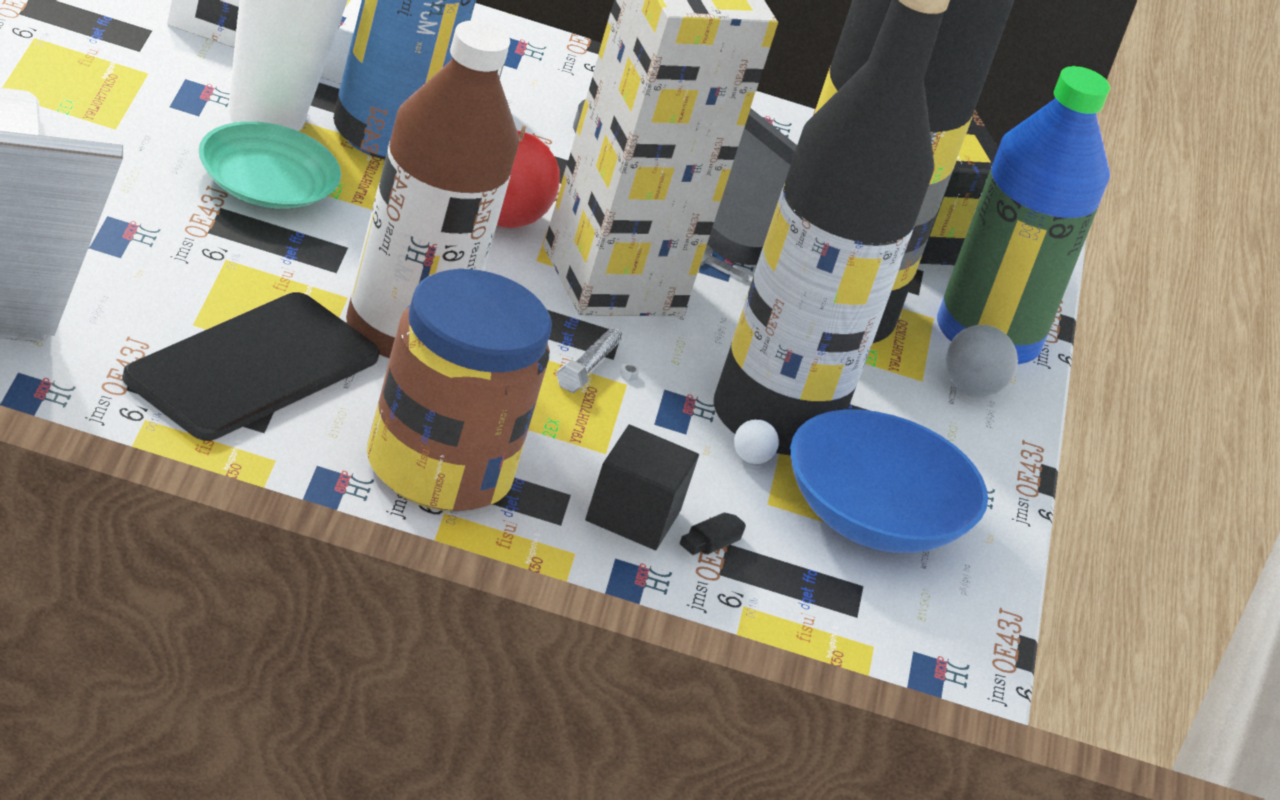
Would you say the ball located at (981, 360) lies more than 3.7 metres from where the camera is? no
What's the camera's distance to the bottle located at (437, 183)? Reply in plain English. The range from the camera to the bottle located at (437, 183) is 1.96 metres.
From the camera's point of view, how much farther is point (1169, 153) than point (709, 222)? Reply in plain English. Point (1169, 153) is more remote from the camera than point (709, 222) by 1.70 metres.
Which is farther away in this picture, the plug located at (713, 534) or point (1209, 495)? Reply in plain English. From the camera's viewpoint, the farther of the plug located at (713, 534) and point (1209, 495) is point (1209, 495).
Of point (1117, 138) and point (222, 146), which is a longer way from the camera? Reply in plain English. As for point (1117, 138) and point (222, 146), the farther away is point (1117, 138).
From the camera, how far is point (147, 763)? Reply in plain English. Seen from the camera, point (147, 763) lies at a depth of 1.38 metres.
Point (514, 428) is how far from the camera? Reply in plain English. In camera coordinates, point (514, 428) has a depth of 1.91 metres.
